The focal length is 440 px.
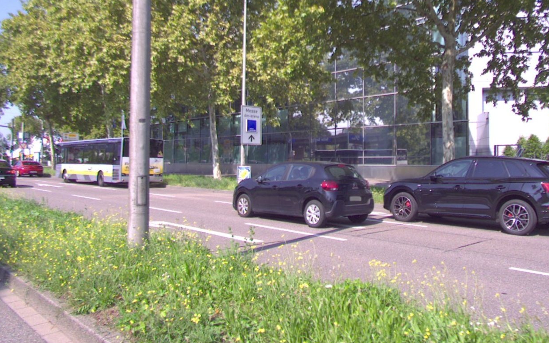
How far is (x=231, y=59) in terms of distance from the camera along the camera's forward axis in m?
24.1

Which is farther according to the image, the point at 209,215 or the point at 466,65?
the point at 466,65

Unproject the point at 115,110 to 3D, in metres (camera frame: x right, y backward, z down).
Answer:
(-11.44, -33.85, -4.36)

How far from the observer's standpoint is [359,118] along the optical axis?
4197 centimetres

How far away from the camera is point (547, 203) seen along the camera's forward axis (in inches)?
331

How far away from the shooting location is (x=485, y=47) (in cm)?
1560

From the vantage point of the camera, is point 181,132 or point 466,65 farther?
point 181,132

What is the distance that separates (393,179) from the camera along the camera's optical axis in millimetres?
9196

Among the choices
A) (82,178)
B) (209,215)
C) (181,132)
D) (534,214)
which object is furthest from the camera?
(181,132)

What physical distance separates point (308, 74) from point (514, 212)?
34.6 feet

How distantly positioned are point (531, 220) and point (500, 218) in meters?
0.64

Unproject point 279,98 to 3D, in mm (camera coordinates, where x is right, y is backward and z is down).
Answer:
(317, -26089, -4196)

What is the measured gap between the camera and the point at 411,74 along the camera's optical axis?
60.3 feet

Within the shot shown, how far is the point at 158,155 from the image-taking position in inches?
1011

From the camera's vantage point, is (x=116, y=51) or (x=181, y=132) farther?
(x=181, y=132)

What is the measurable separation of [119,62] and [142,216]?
12.0 metres

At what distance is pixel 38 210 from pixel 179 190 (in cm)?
1491

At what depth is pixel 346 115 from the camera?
139 feet

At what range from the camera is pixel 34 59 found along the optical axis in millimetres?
33665

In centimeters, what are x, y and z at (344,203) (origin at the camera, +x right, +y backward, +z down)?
(148, -923, 66)

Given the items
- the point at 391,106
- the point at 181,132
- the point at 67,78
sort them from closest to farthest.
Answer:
the point at 67,78, the point at 391,106, the point at 181,132

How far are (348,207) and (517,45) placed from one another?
11.1 meters

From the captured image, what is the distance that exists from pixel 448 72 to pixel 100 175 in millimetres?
20348
